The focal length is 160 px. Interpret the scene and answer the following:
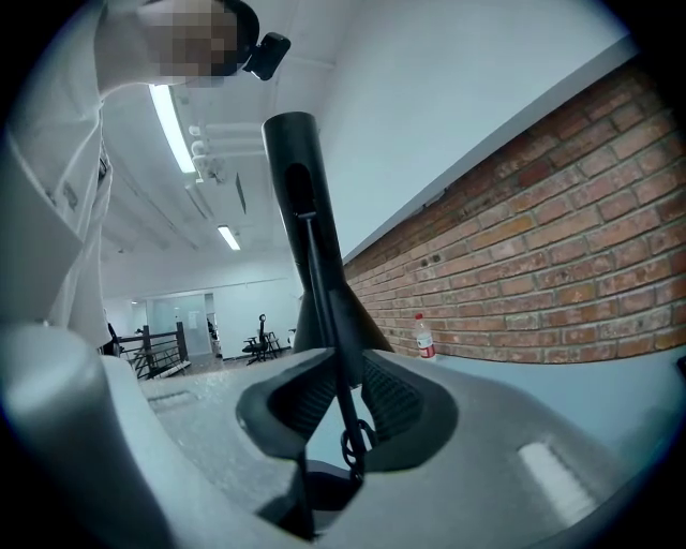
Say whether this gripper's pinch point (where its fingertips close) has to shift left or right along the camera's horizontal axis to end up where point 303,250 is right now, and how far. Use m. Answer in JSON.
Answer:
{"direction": "left", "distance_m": 0.030}

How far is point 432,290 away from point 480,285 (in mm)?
224

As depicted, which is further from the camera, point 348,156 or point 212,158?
point 212,158

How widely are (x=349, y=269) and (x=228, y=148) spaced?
1729 mm

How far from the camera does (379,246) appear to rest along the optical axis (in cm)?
99.1

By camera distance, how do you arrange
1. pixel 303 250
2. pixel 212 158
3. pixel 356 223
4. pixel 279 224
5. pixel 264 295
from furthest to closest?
pixel 264 295 > pixel 279 224 > pixel 212 158 > pixel 356 223 > pixel 303 250

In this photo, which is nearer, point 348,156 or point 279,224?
point 348,156

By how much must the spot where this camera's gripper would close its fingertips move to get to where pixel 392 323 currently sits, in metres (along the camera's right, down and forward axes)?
(0.306, 0.272, 0.865)

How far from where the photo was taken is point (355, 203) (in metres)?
0.935

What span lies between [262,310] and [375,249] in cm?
415.3

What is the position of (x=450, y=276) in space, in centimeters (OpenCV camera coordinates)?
(42.6, 1.7, 58.8)

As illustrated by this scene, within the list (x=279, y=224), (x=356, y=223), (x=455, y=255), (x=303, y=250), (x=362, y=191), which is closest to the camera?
(x=303, y=250)

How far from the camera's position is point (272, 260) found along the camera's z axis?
4.512 m

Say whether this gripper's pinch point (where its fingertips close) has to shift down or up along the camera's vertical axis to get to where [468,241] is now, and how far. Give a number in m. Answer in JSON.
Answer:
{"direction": "up", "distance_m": 0.162}

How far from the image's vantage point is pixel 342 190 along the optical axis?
1061mm

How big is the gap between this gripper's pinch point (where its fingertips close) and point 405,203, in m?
0.624

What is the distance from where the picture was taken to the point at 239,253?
13.839ft

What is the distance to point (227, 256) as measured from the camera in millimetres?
4090

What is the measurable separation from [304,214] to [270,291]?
4708 mm

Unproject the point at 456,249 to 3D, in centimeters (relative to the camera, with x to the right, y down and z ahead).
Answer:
(42.6, -8.7, 55.0)

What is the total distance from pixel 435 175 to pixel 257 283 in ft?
15.563

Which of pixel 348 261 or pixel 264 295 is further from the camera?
pixel 264 295

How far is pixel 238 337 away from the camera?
3751 mm

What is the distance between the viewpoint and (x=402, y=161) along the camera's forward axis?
0.551 meters

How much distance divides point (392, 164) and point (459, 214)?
344mm

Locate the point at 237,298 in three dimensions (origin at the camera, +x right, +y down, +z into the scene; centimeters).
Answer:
(-299.2, 74.3, 396.3)

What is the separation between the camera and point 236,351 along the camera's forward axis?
11.957 feet
